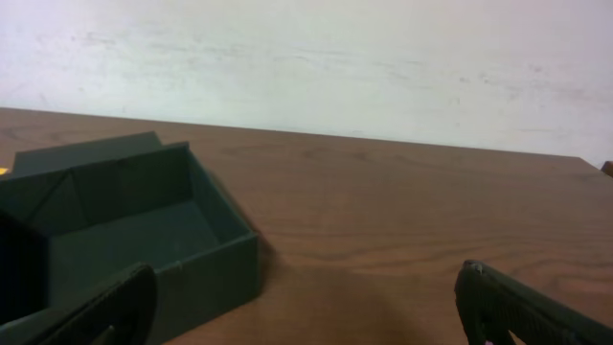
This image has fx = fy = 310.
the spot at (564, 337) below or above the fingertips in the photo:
Below
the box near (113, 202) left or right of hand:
Left
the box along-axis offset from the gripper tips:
226 millimetres
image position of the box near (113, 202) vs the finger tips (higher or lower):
Higher
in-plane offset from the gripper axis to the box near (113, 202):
214 millimetres left, then 104 millimetres down
